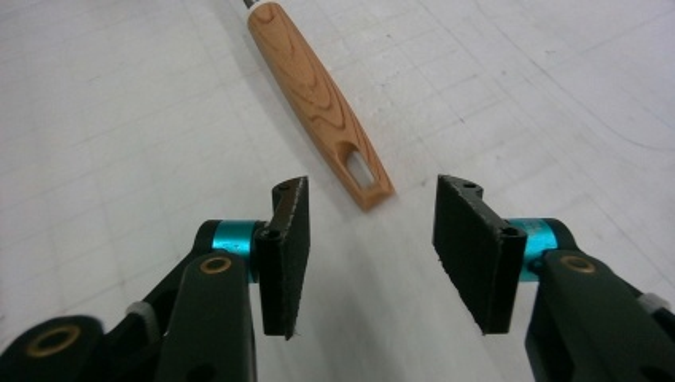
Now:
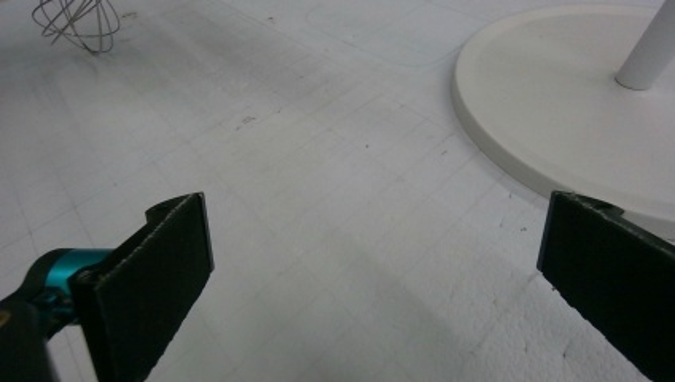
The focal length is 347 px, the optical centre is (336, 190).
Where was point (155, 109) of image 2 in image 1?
[241, 122]
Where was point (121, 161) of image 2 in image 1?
[189, 213]
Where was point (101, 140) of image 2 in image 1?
[163, 162]
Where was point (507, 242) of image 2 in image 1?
out of view
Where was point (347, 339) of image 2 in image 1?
out of view
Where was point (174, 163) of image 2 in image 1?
hidden
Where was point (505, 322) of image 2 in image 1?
out of view
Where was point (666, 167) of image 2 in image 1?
out of view
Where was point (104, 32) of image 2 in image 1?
out of view
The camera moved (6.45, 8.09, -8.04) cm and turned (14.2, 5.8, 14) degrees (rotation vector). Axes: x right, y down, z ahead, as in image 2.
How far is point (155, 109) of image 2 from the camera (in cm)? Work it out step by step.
In image 1: (241, 122)
Lens distortion: small
Without the rotation = (241, 122) rotated by (-14.2, -5.8, -14) degrees = (200, 237)
Parallax in y = 237 − 109 = 128 px
Pixels from centre = 237 − 190 = 47 px
Depth = (focal length × move down − pixels from centre × move ahead) / parallax = (347 × 8.09 − 47 × (-8.04)) / 128 = (2807.23 − (-377.88)) / 128 = 3185.11 / 128 = 24.9 cm
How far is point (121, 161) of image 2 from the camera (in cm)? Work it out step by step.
In image 1: (189, 213)
Lens distortion: small
Without the rotation = (189, 213) rotated by (-14.2, -5.8, -14) degrees = (157, 350)
Parallax in y = 350 − 161 = 189 px
Pixels from centre = 350 − 190 = 160 px
Depth = (focal length × move down − pixels from centre × move ahead) / parallax = (347 × 8.09 − 160 × (-8.04)) / 189 = (2807.23 − (-1286.4)) / 189 = 4093.63 / 189 = 21.7 cm
